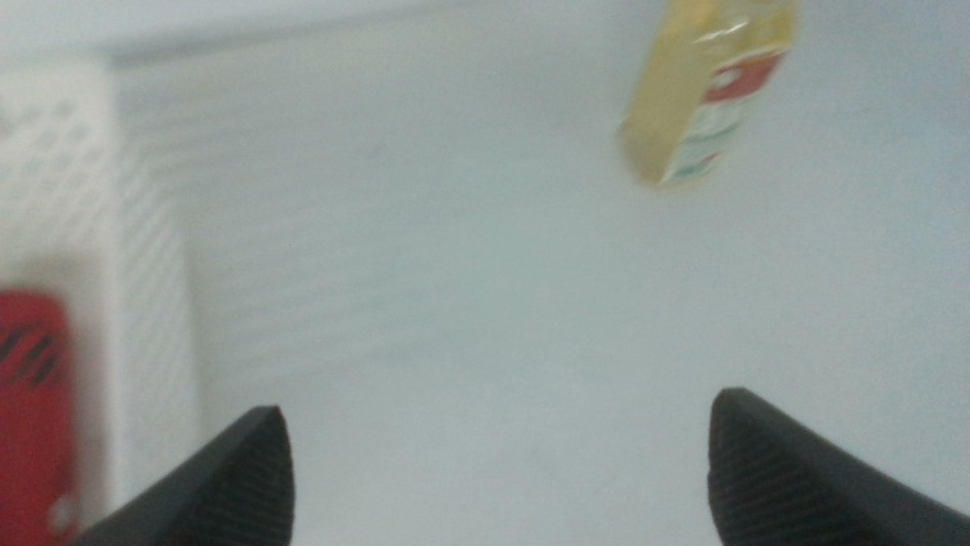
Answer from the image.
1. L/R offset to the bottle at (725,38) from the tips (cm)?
11.9 centimetres right
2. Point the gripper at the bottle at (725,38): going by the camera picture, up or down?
up
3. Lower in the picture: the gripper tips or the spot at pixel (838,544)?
the spot at pixel (838,544)
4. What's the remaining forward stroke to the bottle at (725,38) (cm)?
26.8 centimetres
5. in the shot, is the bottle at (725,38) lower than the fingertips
no
